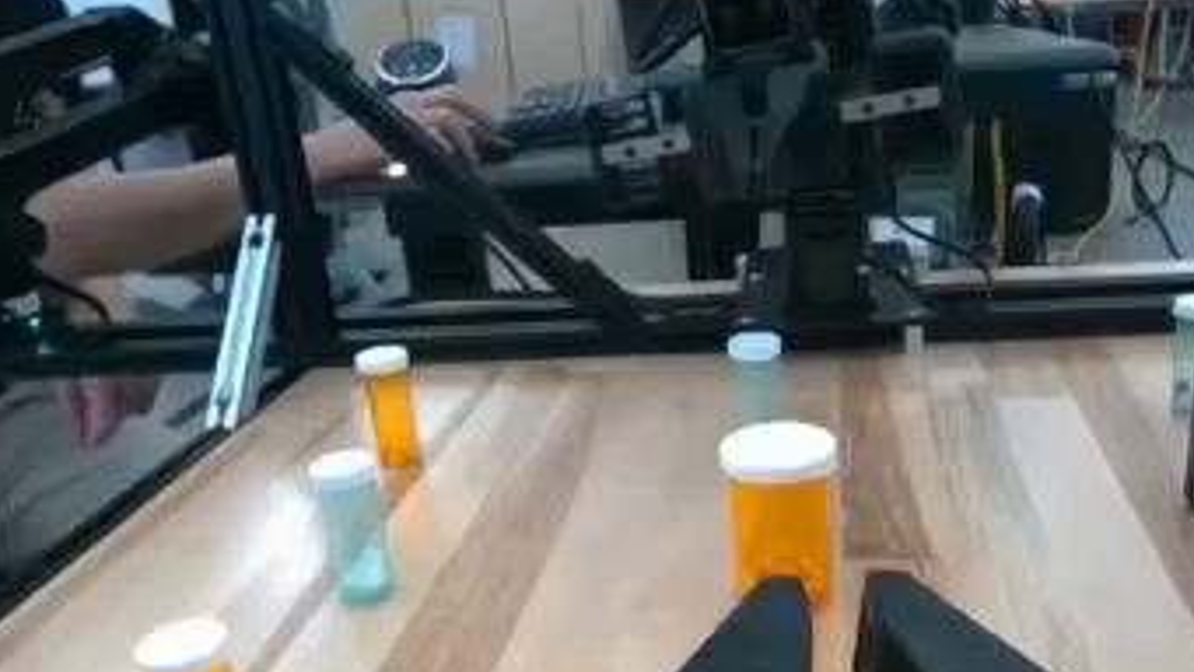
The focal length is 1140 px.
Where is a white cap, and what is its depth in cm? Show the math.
Pixel: (779, 453)
Edges: (723, 461), (834, 445)
Span in the image = √((834 − 723)² + (461 − 445)²) = 112 px
True span ≈ 4.3 cm
Distance from the camera = focal length × true span / span in the image = 1140 × 4.3 / 112 = 43.8 cm
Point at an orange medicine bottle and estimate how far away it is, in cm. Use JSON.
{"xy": [180, 652], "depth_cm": 34.1}
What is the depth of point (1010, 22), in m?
1.402
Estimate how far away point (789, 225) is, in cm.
73.9
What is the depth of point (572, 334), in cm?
78.3
